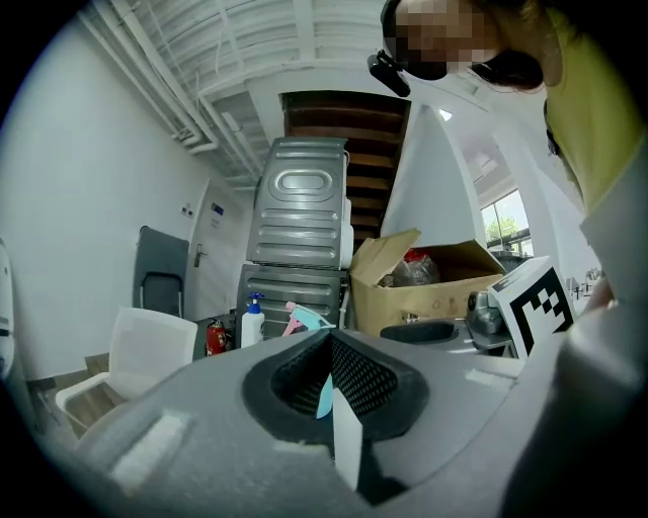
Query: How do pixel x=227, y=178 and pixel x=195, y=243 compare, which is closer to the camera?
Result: pixel x=195, y=243
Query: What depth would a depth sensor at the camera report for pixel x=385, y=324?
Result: approximately 0.429 metres
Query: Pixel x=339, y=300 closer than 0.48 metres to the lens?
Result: no
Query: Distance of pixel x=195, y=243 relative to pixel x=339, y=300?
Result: approximately 2.142 metres
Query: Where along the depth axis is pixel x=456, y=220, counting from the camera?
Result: approximately 0.832 metres
